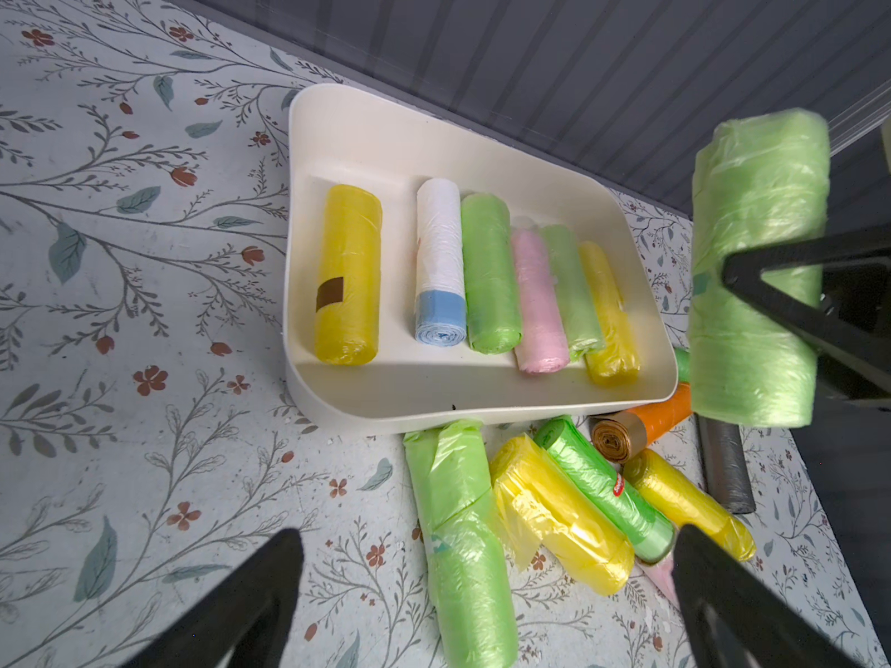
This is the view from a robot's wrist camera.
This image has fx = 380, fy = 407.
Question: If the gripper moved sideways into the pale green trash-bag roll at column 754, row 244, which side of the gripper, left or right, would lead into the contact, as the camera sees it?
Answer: right

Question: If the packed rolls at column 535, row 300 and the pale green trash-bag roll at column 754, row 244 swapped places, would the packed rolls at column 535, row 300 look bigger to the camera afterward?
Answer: yes

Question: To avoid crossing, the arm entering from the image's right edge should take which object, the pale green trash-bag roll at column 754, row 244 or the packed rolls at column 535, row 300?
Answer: the pale green trash-bag roll

